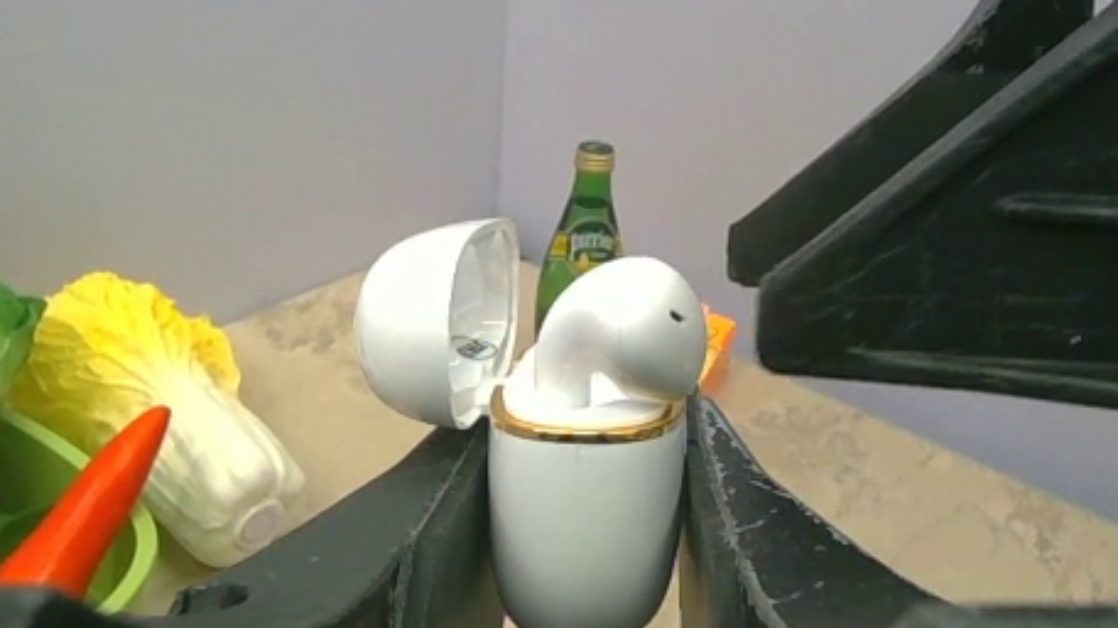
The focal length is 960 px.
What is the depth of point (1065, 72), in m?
0.115
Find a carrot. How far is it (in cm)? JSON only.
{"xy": [62, 553], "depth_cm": 41.7}
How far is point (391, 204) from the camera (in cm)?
86.6
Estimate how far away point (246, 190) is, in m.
0.733
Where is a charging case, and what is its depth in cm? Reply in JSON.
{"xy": [587, 491], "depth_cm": 9.9}
